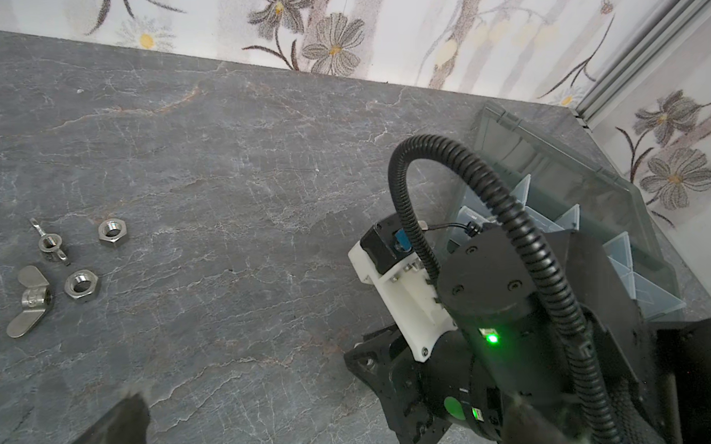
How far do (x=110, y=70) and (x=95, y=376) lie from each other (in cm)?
36.2

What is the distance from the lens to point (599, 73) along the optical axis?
788 millimetres

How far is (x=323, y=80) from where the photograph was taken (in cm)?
57.1

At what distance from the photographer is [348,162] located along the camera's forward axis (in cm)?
48.8

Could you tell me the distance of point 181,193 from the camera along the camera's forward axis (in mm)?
377

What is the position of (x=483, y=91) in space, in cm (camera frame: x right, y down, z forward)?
(25.5, -24.7, 74.2)

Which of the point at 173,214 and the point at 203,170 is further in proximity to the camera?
the point at 203,170

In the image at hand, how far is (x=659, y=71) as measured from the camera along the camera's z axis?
72.8 centimetres

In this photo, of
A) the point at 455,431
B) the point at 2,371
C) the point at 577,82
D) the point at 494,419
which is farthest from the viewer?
the point at 577,82

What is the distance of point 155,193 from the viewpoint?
367mm

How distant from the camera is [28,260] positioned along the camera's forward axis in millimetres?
292

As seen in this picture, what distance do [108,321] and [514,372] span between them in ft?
1.01

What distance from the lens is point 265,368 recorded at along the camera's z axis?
31.6 centimetres

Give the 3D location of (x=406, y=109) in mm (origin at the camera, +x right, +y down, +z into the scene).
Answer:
(82, -176, 600)

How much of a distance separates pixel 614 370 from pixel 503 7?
2.027 feet

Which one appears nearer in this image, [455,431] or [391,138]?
[455,431]

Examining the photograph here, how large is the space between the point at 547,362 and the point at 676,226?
747 millimetres

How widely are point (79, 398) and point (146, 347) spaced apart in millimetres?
54

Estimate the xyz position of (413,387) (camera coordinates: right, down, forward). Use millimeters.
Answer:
(39, 107, 255)

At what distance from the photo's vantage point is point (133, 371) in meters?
0.28

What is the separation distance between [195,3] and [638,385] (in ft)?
1.91

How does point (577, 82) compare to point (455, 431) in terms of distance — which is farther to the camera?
point (577, 82)

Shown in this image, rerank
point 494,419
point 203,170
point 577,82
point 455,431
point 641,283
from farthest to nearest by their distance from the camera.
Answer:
point 577,82 > point 641,283 > point 203,170 > point 455,431 > point 494,419
